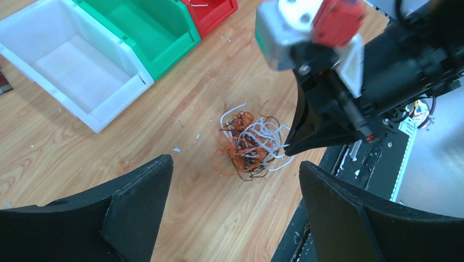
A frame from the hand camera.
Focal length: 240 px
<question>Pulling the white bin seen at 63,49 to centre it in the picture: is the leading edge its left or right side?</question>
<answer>right</answer>
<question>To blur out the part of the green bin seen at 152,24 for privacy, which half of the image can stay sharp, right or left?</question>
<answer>right</answer>
